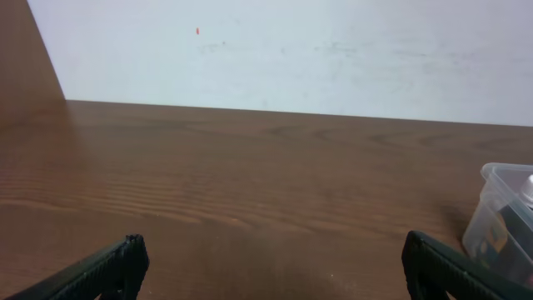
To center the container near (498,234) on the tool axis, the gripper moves 21.4 cm to the right and 10.7 cm down.
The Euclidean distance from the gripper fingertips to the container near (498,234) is 26.7 cm.
